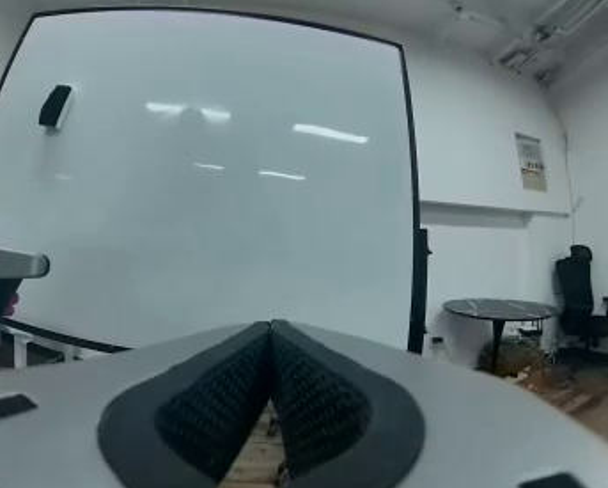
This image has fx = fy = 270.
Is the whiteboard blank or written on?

Blank

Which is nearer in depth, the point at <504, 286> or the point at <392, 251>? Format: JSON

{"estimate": "point at <392, 251>"}

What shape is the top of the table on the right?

The tabletop is round.

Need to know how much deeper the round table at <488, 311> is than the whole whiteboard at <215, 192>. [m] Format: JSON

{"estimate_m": 1.14}

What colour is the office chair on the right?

Black

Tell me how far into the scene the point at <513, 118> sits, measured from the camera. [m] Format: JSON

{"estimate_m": 2.30}

